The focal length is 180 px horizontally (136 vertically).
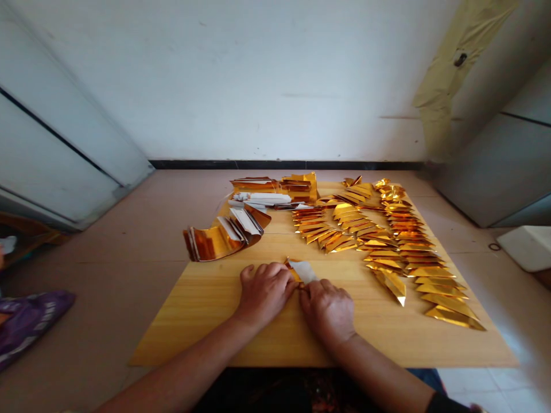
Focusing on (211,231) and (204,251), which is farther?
(211,231)

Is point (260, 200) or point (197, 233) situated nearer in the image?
point (197, 233)

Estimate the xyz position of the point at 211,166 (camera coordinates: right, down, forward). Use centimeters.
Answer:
(-55.7, -48.5, 179.0)

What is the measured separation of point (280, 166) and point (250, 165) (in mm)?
267

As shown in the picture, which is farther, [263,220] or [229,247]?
[263,220]

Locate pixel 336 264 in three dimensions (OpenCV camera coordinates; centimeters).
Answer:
(13.6, 17.5, 39.0)

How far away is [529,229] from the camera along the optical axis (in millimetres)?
700

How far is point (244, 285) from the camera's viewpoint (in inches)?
14.04

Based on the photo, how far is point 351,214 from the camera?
487 millimetres

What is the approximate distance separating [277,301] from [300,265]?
0.347 ft

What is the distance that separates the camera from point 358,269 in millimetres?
370

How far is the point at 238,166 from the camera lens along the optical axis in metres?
1.76

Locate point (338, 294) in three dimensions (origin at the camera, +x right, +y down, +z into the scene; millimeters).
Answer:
(106, 199, 294)

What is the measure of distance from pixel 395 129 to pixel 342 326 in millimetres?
1624

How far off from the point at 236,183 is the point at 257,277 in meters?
0.39

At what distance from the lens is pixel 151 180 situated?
1791 millimetres

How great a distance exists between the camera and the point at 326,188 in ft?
2.03

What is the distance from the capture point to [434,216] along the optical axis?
1.13 meters

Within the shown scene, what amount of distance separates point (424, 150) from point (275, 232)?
1.62 metres

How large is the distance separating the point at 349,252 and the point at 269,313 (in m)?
0.23

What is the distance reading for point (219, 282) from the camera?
40.3cm
